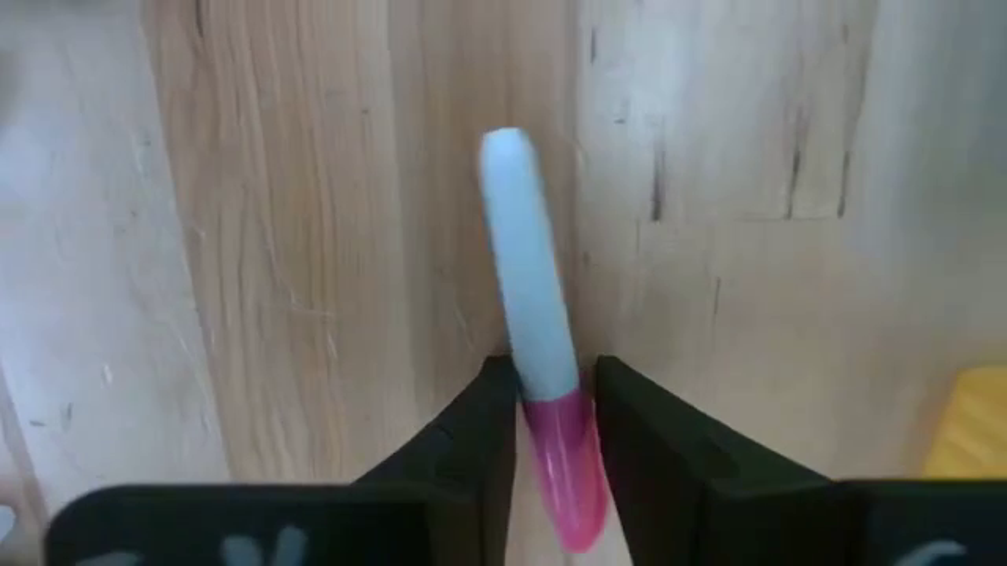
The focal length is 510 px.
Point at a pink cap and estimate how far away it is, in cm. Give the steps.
Position in the image: (568, 472)
Opposite edges: (540, 479), (602, 466)
Size in pixels = sqrt((602 - 540)^2 + (479 - 466)^2) = 63 px
Physical size ≈ 1.2 cm
Distance from the camera = focal length * physical size / size in pixels = 510 * 1.2 / 63 = 9.7 cm
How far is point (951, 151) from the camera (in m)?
0.082
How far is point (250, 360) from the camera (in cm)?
9.0
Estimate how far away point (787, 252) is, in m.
0.086
